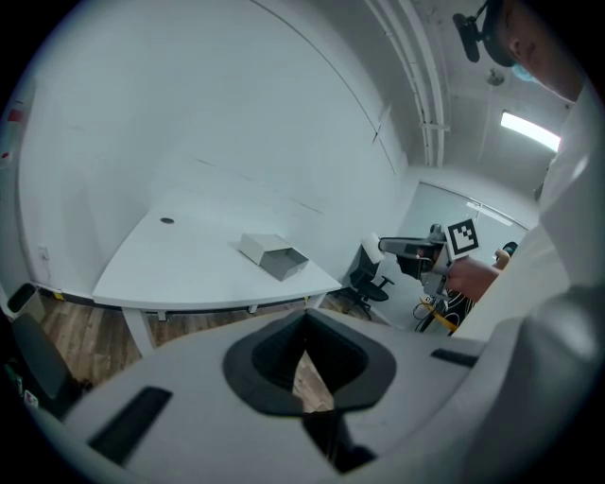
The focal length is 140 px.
| depth order the spot at <399, 146> vs the spot at <253, 142> - farther | the spot at <399, 146> |
| direct distance the spot at <270, 246>–the spot at <413, 155> | 290.7 centimetres |
| depth to the spot at <404, 246> | 24.2 centimetres |
| the spot at <270, 246> distance from lens | 60.9 centimetres |
| range the spot at <342, 298> to the spot at <399, 146> | 245.7 centimetres |
| d(the spot at <253, 142>, the spot at <248, 131>) | 6.5 centimetres |
| the spot at <248, 131> z-depth | 62.7 centimetres |
